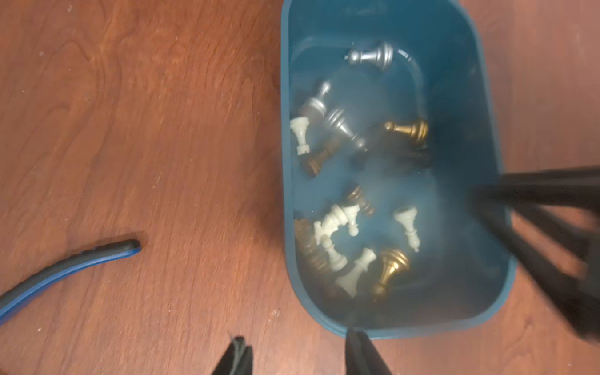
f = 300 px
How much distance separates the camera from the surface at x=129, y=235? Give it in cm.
Maybe 22.2 centimetres.

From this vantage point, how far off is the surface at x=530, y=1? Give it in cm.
34.5 centimetres from the camera.

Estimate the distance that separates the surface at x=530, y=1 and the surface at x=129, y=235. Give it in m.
approx 0.486 metres

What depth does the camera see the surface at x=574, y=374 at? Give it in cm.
Depth: 28.0 centimetres.

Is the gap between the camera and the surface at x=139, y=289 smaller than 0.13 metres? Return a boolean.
False

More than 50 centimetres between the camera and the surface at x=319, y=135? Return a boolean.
False

